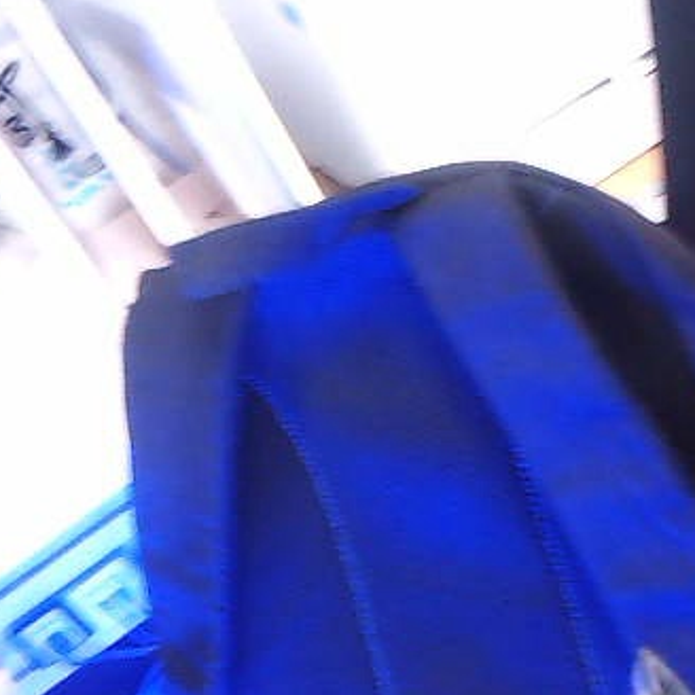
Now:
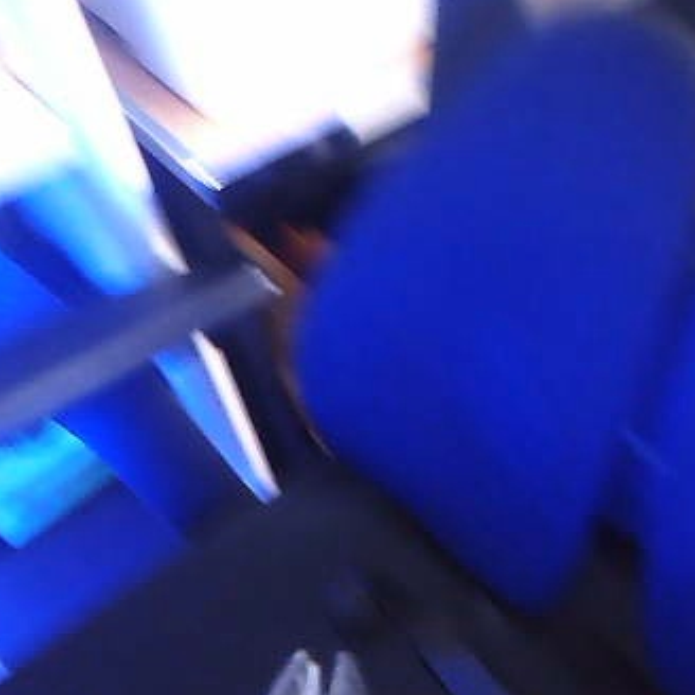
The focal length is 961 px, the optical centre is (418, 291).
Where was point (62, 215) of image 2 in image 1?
hidden
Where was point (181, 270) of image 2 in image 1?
hidden
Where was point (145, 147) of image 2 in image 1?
hidden
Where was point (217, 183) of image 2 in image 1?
hidden
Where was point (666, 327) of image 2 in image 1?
out of view
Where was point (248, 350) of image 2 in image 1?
hidden
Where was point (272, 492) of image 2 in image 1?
hidden
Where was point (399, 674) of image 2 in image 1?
out of view
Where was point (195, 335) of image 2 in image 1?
hidden
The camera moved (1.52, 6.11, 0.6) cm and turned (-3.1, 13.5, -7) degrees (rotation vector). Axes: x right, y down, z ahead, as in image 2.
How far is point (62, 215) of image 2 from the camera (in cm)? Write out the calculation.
Match in image 1: hidden, so can't triangulate
Depth by eye: about 68.5 cm
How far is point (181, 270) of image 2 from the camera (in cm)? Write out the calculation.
Match in image 1: hidden, so can't triangulate
Depth by eye: about 63.1 cm
